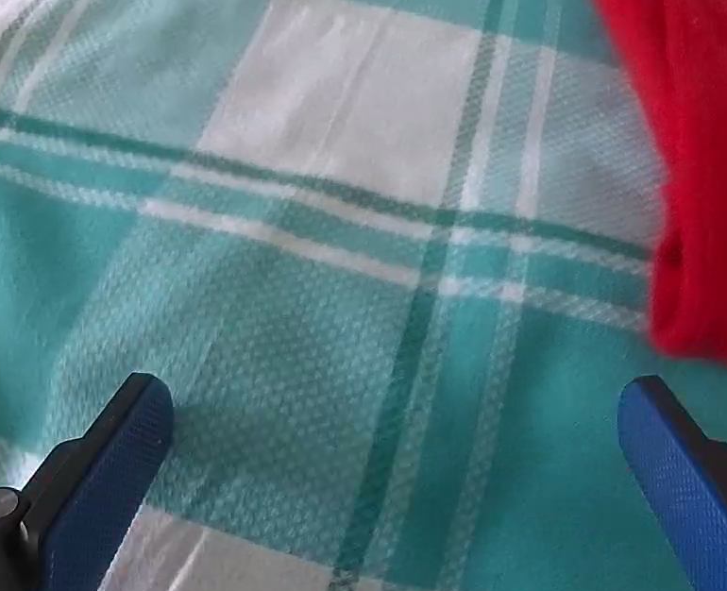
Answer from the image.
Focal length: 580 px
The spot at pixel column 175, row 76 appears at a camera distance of 0.172 m.
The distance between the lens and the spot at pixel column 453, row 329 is 0.137 m.
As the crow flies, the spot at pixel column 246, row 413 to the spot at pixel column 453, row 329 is 0.052 m.
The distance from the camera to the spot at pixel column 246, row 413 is 0.123 m.
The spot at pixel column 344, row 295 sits 0.141 m from the camera.
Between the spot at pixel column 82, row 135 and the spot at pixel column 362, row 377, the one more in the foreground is the spot at pixel column 362, row 377.
